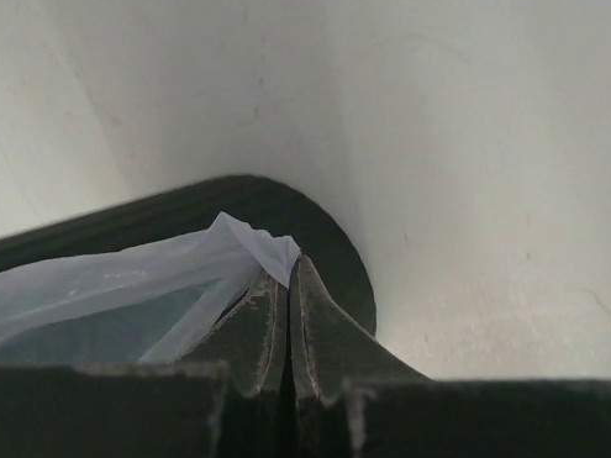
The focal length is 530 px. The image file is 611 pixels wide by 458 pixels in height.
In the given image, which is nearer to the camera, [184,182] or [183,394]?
[183,394]

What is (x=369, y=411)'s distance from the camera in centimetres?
3.3

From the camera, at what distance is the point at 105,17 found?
0.388m

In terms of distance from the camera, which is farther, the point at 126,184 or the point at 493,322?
the point at 126,184

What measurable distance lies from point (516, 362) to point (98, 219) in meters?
0.249

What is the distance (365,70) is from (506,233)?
12.0cm

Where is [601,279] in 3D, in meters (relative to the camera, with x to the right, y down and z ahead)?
(0.153, 0.026, 0.278)

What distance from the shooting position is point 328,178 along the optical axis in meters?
0.339

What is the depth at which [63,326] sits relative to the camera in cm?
21.9

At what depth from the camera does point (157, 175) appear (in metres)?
0.416

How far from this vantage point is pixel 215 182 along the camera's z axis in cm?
35.4

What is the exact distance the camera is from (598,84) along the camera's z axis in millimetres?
249

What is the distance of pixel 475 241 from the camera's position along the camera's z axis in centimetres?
30.4

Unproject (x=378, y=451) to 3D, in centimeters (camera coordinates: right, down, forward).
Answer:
(0.4, 1.3, 3.1)

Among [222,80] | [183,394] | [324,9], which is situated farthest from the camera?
[222,80]

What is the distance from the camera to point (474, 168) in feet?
0.955

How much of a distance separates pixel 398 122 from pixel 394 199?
4.6cm

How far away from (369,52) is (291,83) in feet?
0.182

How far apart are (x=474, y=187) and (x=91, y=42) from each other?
30.7 cm

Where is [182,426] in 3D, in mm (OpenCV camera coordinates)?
(-7, 12, 32)

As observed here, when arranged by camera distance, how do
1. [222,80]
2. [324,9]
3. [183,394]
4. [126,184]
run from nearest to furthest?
[183,394], [324,9], [222,80], [126,184]

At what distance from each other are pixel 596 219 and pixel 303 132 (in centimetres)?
17.2

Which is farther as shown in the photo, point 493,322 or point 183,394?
point 493,322
